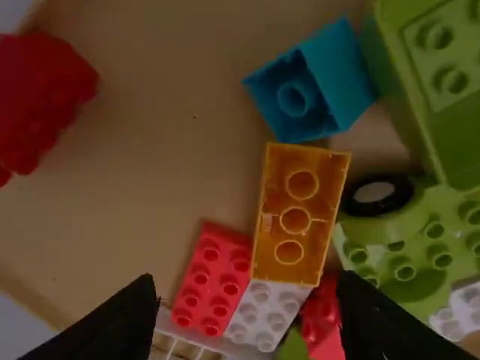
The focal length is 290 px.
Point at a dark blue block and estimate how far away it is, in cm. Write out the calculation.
Pixel: (312, 93)
Endpoints: (267, 121), (362, 61)
Size in the image = √((362 - 267)² + (121 - 61)²) = 112 px
Actual size ≈ 4.0 cm
Depth = focal length · actual size / size in the image = 290 · 4.0 / 112 = 10.4 cm
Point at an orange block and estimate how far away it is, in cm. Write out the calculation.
Pixel: (304, 176)
Endpoints: (259, 209), (334, 219)
Size in the image = √((334 - 259)² + (219 - 209)²) = 76 px
Actual size ≈ 3.1 cm
Depth = focal length · actual size / size in the image = 290 · 3.1 / 76 = 11.8 cm
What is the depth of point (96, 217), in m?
0.15
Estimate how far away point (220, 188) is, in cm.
14.3
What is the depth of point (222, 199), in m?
0.14
